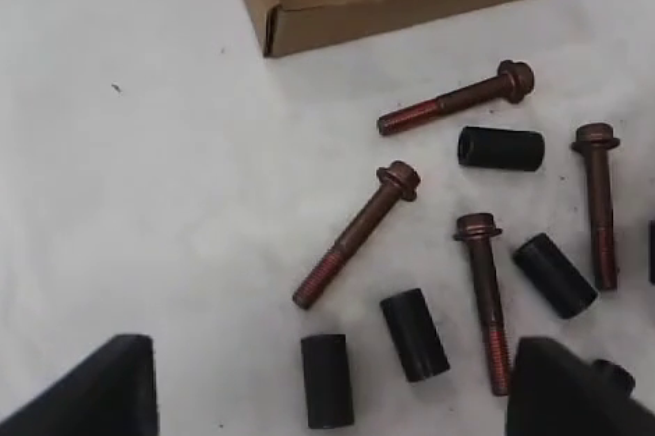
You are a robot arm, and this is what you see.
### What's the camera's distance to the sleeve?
About 25.6 cm

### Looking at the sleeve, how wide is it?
About 1.8 cm

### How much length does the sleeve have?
About 3.4 cm

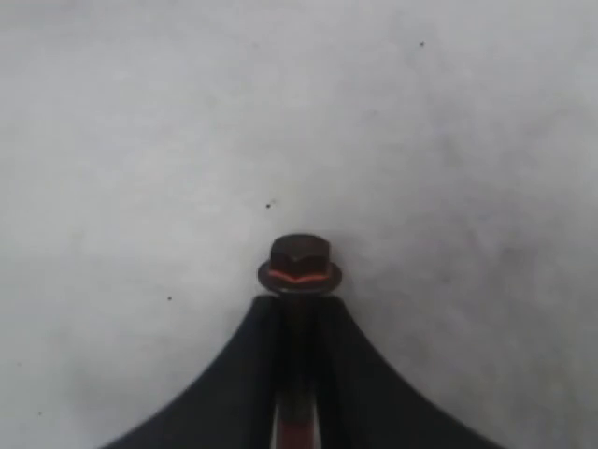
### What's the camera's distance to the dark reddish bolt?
About 10.8 cm

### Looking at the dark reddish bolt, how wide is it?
About 1.8 cm

